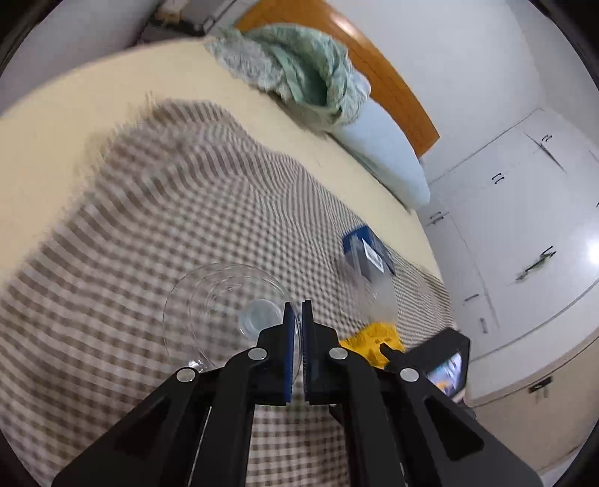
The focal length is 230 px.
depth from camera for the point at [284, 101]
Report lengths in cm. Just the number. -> 63.1
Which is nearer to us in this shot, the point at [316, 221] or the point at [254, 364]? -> point at [254, 364]
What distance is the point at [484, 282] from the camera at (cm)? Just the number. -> 125.1
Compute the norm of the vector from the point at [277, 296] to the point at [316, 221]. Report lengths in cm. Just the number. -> 19.2
